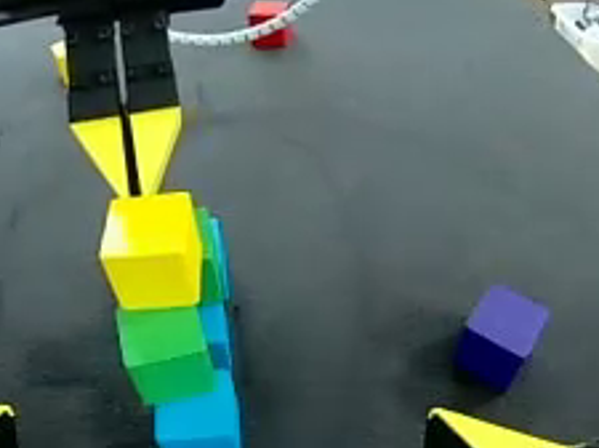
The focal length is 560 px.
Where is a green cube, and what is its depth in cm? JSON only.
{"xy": [166, 348], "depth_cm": 19.4}
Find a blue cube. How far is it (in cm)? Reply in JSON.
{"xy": [200, 425], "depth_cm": 20.2}
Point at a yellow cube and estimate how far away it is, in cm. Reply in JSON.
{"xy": [153, 252], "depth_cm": 18.7}
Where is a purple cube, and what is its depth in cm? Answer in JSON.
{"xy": [501, 332], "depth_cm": 21.2}
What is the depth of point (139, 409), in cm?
24.3
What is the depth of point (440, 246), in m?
0.287
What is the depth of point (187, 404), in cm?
20.7
